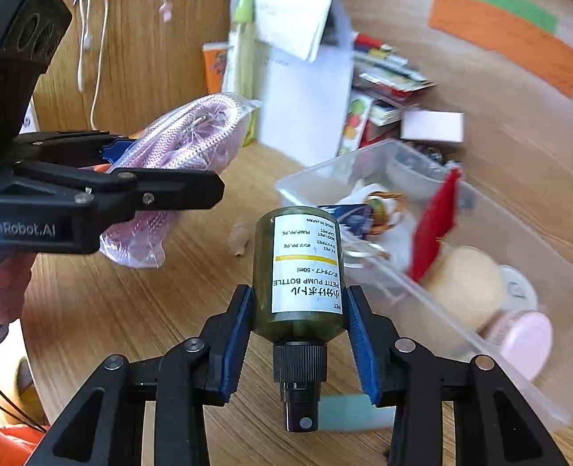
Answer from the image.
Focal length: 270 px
Where in the image can you see the teal block? If something is missing from the image, reply "null". [355, 415]
is there a dark green pump bottle here yes
